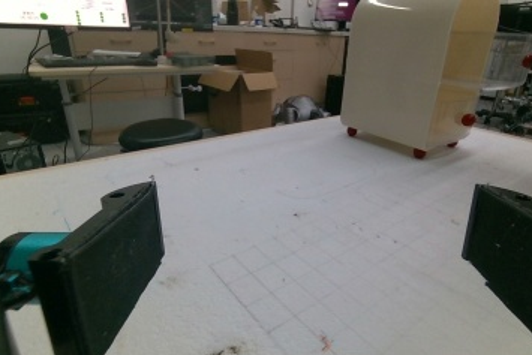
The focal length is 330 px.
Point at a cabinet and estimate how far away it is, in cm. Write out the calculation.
Position in the image: (414, 68)
Edge pixels: (347, 66), (481, 82)
Span in the image = sqrt((481 - 347)**2 + (82 - 66)**2) = 135 px
True span ~ 18.4 cm
Distance = focal length * true span / span in the image = 330 * 18.4 / 135 = 45.0 cm
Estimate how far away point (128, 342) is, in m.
0.175
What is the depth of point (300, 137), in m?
0.546
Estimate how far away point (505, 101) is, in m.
2.926
